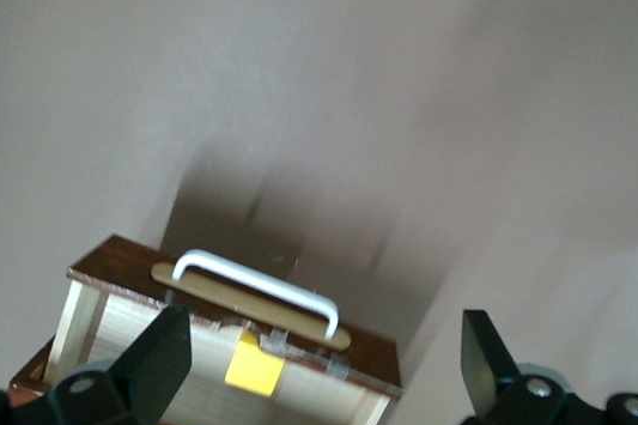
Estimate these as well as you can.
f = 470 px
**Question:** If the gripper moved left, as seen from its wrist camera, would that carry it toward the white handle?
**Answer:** yes

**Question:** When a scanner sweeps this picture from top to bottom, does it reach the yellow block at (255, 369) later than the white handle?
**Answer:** yes

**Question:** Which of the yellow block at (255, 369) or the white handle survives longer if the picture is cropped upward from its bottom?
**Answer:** the white handle

